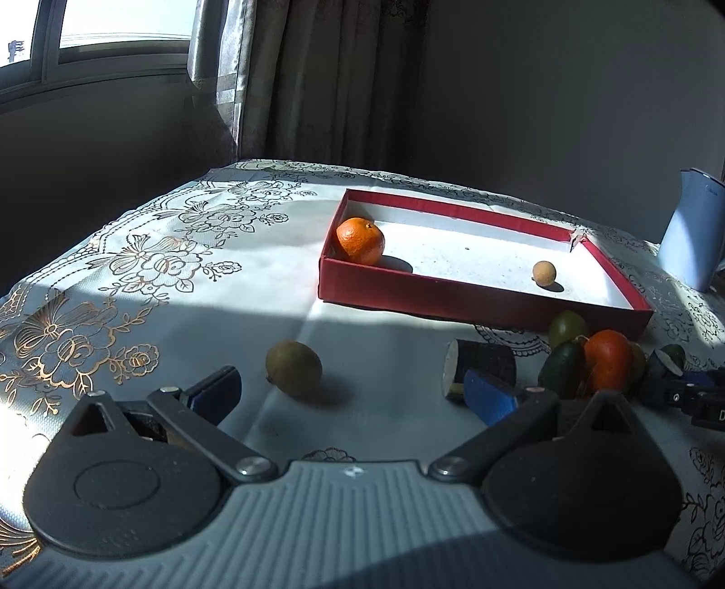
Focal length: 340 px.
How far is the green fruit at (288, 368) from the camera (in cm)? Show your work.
Actual size ≈ 2.8 cm
Opposite edges: (266, 368), (322, 368)
Size in the image = 322 − 266 = 56 px
Distance = focal length × actual size / size in the image = 340 × 2.8 / 56 = 17.0 cm
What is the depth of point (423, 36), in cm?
105.4
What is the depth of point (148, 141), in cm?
61.3
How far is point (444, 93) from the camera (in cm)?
114.4
